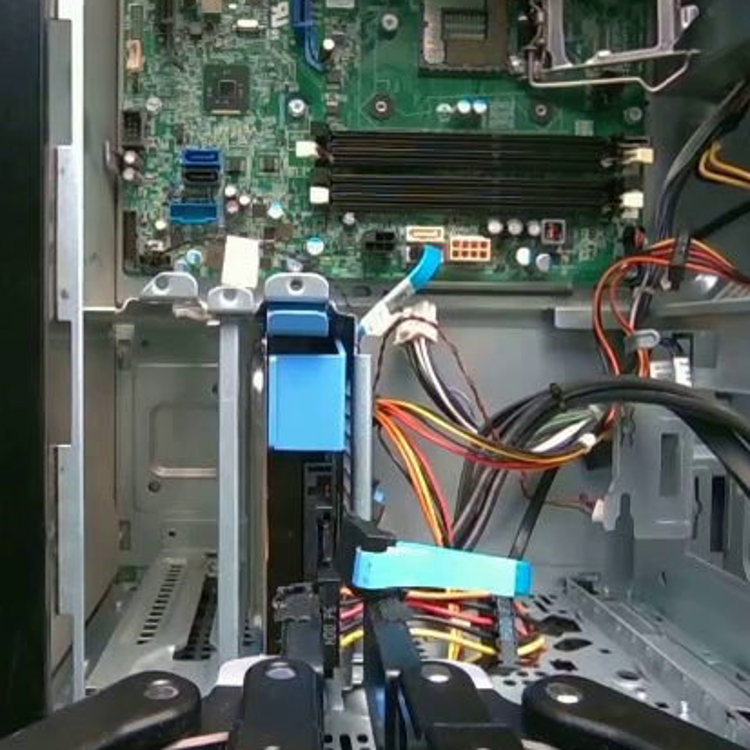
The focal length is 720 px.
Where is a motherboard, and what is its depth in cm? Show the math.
Position in the image: (338, 108)
Opposite edges: (122, 100), (645, 100)
Size in pixels = 645 - 122 = 523 px
Actual size: about 24.5 cm
Depth = focal length * actual size / size in pixels = 720 * 24.5 / 523 = 33.7 cm
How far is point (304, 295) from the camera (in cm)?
19.2
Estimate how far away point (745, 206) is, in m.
0.346
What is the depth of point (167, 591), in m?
0.299
